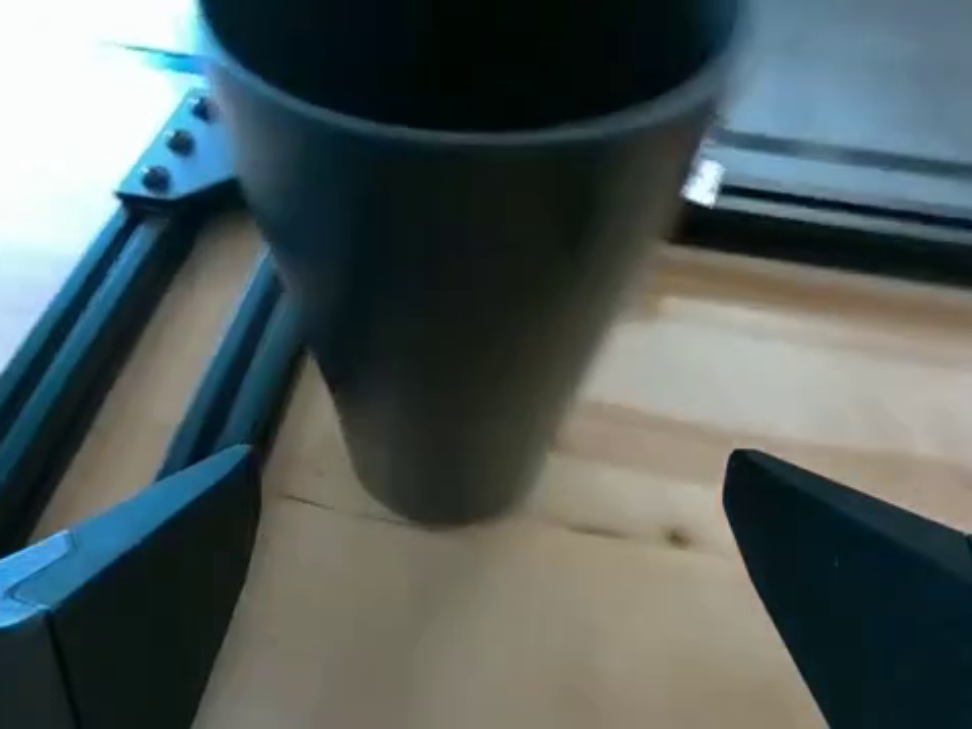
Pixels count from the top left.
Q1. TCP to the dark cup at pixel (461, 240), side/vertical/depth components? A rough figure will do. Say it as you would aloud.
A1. left one centimetre, then up four centimetres, then back one centimetre

